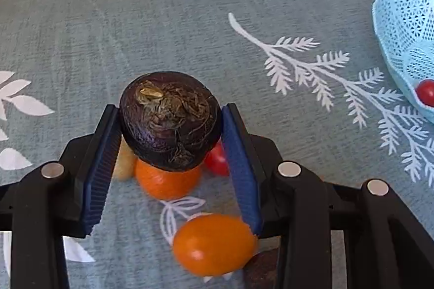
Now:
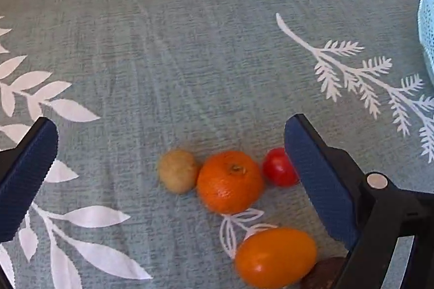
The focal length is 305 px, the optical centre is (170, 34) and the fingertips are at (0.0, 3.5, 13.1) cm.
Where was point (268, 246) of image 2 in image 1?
[205, 234]
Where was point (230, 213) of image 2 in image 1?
[169, 201]
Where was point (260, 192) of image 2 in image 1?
[200, 180]
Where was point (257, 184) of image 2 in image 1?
[194, 173]
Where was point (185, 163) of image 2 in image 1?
[125, 150]
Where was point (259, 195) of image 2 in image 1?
[198, 184]
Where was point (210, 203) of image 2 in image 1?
[147, 188]
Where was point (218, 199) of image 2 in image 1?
[153, 186]
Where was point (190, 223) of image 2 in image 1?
[132, 209]
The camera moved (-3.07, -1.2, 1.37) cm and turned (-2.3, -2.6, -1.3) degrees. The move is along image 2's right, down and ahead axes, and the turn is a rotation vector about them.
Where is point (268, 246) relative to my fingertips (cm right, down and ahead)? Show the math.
In image 1: (205, 234)
Lens distortion: too large to triangulate
Depth ≈ 12.1 cm
Right of the camera ≈ 5.0 cm
Down from the camera ≈ 10.7 cm
Offset = (right, down, depth) - fingertips = (5.0, 10.7, 12.1) - (0.0, 3.5, 13.1) = (5.0, 7.2, -1.0) cm
Between the fingers? no
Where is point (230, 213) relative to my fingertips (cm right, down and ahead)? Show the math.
In image 1: (169, 201)
Lens distortion: too large to triangulate
Depth ≈ 15.2 cm
Right of the camera ≈ 3.5 cm
Down from the camera ≈ 10.4 cm
Offset = (right, down, depth) - fingertips = (3.5, 10.4, 15.2) - (0.0, 3.5, 13.1) = (3.5, 6.9, 2.1) cm
Between the fingers? no
